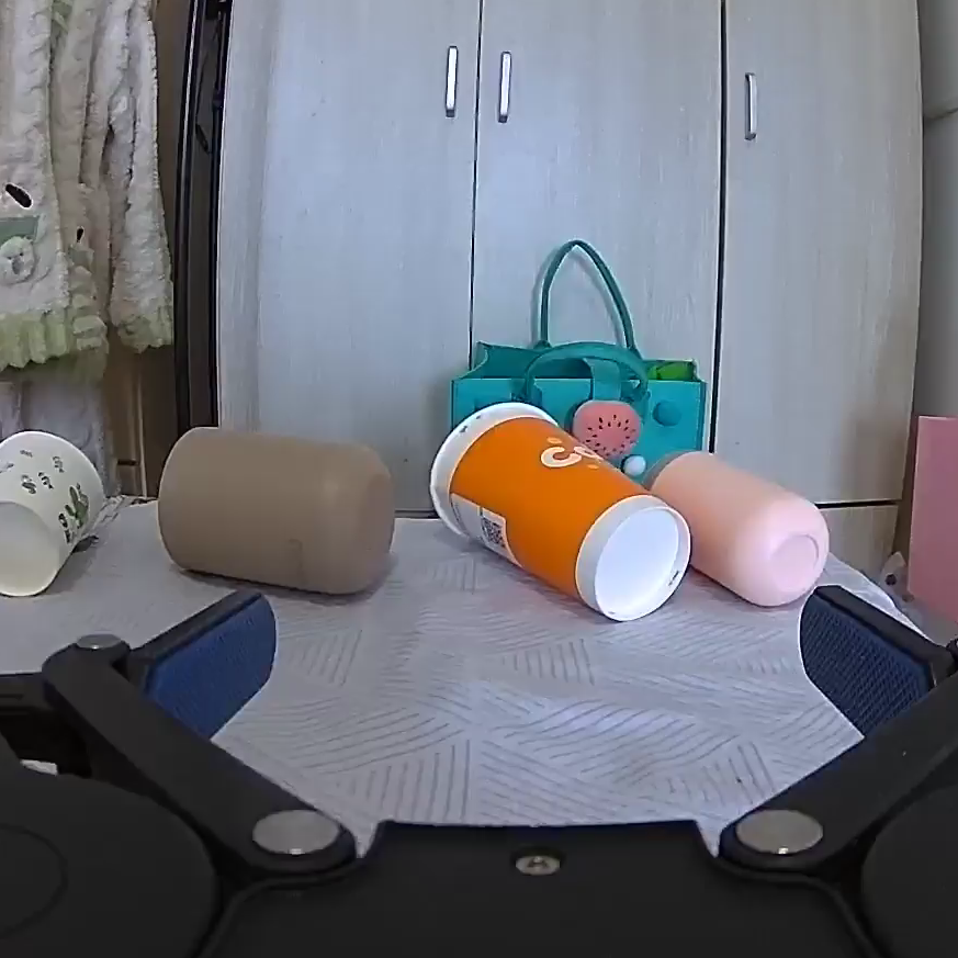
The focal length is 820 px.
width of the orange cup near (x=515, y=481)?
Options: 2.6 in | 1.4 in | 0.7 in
2.6 in
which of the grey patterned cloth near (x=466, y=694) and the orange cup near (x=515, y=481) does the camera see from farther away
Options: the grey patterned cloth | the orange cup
the orange cup
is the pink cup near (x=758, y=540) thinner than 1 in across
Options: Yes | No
No
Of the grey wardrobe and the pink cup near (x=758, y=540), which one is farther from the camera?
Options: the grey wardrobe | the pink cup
the grey wardrobe
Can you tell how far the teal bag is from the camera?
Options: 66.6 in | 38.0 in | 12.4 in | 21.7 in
38.0 in
